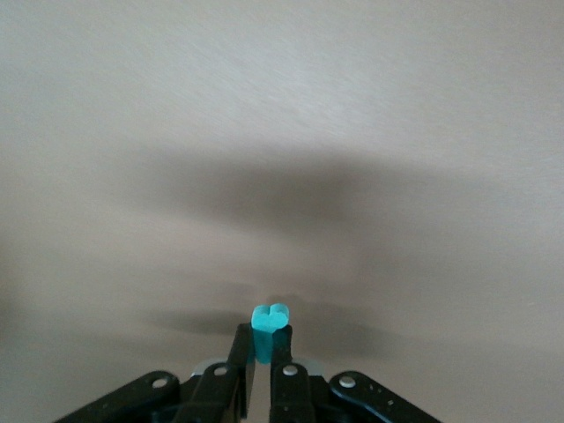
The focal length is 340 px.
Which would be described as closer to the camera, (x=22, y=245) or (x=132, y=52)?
(x=132, y=52)

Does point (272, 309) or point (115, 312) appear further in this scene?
point (115, 312)

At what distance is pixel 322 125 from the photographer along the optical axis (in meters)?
0.15

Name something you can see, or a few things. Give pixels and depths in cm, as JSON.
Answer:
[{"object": "small teal-blue letter", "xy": [270, 327], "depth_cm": 14.8}]

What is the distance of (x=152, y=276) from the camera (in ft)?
0.57

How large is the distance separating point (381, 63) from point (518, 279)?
0.12 metres

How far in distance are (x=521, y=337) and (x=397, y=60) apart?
15.3 centimetres

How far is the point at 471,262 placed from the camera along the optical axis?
0.17 meters

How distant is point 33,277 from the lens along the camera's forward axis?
0.18 m

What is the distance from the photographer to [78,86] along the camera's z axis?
0.15 metres

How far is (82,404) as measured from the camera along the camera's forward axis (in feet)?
0.63

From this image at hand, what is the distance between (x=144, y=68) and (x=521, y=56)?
6.51 inches

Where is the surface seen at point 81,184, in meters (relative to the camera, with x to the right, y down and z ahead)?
(-0.099, -0.015, 0.165)

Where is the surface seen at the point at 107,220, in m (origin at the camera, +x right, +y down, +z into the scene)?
(-0.088, 0.003, 0.168)

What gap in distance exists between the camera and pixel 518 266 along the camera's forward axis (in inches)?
6.59

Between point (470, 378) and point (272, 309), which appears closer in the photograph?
point (272, 309)

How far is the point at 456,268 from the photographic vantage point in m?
0.17

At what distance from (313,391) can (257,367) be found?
0.08 meters
